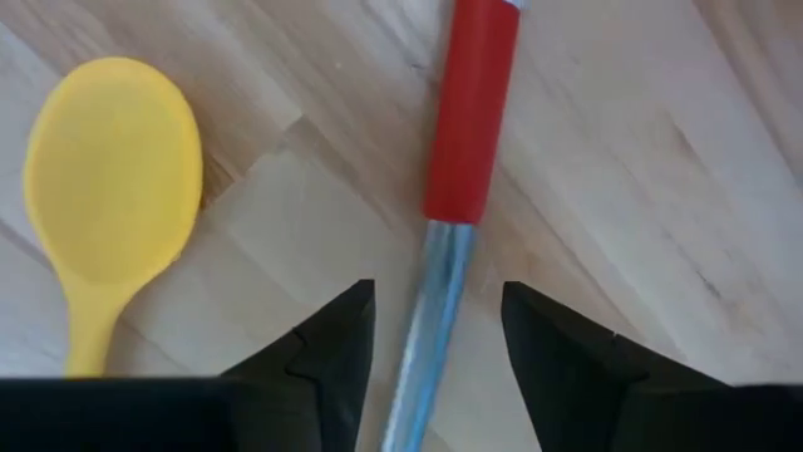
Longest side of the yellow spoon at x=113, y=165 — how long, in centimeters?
7.5 cm
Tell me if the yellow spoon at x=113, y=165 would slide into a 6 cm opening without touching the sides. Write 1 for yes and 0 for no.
1
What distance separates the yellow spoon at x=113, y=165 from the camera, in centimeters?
10.9 cm
